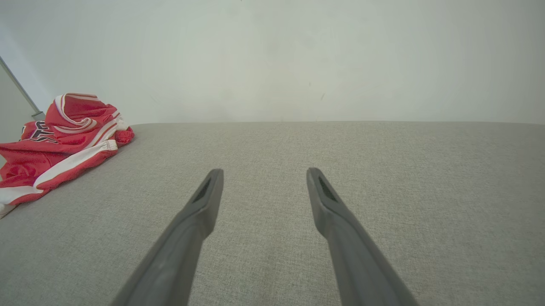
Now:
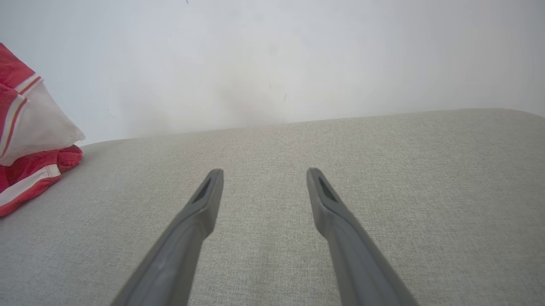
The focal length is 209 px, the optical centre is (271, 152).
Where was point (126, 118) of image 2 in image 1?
[168, 103]
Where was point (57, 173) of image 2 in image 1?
[115, 147]
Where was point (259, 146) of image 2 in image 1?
[302, 141]
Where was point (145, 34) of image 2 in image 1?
[196, 26]
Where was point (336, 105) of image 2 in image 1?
[373, 108]
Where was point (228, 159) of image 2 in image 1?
[274, 149]
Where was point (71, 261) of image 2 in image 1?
[139, 224]
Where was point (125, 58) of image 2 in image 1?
[175, 47]
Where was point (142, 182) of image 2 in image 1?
[196, 163]
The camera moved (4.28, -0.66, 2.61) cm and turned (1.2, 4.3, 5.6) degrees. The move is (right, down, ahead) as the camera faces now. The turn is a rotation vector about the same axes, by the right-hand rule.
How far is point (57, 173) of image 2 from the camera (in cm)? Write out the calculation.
In image 1: (115, 147)
Lens distortion: too large to triangulate
Estimated depth ≈ 35.0 cm
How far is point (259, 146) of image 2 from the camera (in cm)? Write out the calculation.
In image 1: (302, 141)
Lens distortion: small
Corrected for the turn = (302, 141) rotated by (-1.2, -4.3, -5.6) degrees = (285, 143)
Shift in x = 285 - 259 = 26 px
Pixels from centre = 285 - 271 = 14 px
Depth = (focal length * move right - pixels from centre * move ahead) / shift = (209 * 4.28 - 14 * 2.61) / 26 = (894.52 - 36.54) / 26 = 857.98 / 26 = 33.0 cm
